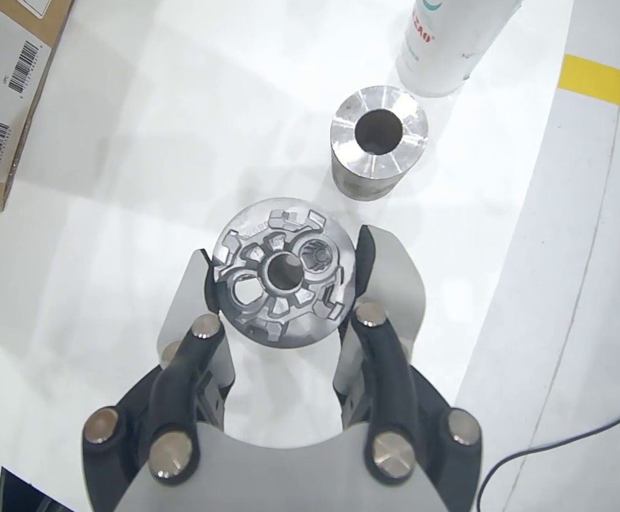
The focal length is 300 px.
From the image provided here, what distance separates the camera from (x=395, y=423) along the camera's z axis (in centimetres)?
6.5

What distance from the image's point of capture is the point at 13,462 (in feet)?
0.693

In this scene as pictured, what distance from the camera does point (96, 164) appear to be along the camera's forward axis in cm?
19.1

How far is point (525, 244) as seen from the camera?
0.722 m

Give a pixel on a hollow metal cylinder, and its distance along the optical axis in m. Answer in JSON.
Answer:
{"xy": [378, 151], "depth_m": 0.118}

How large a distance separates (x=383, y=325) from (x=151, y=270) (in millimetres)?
163

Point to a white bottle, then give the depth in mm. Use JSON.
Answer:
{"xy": [466, 2], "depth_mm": 93}

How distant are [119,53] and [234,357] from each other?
217 millimetres

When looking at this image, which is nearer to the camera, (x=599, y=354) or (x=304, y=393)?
(x=304, y=393)

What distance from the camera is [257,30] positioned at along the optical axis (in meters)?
0.174

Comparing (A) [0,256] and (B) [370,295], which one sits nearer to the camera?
(B) [370,295]

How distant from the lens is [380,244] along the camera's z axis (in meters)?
0.106

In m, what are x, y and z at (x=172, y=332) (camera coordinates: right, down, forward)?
(-0.043, 0.025, 0.094)

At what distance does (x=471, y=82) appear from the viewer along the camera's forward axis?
0.535 feet

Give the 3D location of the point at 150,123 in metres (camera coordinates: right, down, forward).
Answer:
(-0.104, -0.085, 0.185)

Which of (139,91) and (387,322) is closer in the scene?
(387,322)

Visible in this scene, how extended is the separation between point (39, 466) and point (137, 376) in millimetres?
114

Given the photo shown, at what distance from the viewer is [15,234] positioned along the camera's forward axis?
0.657ft

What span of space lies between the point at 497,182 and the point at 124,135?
9.14 inches
